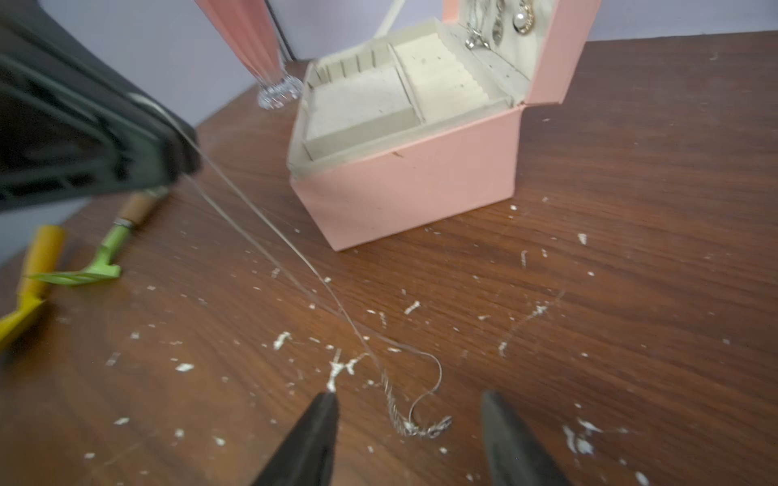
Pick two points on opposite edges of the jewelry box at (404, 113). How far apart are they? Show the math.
True span ≈ 21.6 cm
Endpoints: (289, 148), (576, 62)
Span in pixels = √((576 − 289)² + (148 − 62)²) = 300 px
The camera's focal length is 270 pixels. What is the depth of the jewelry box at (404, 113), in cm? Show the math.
Distance from the camera = focal length × true span / span in pixels = 270 × 21.6 / 300 = 19.4 cm
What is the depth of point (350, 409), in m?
0.177
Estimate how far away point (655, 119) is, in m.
0.277
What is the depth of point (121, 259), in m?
0.340
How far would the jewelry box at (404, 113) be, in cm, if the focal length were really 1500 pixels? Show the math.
Distance from the camera = focal length × true span / span in pixels = 1500 × 21.6 / 300 = 108.0 cm
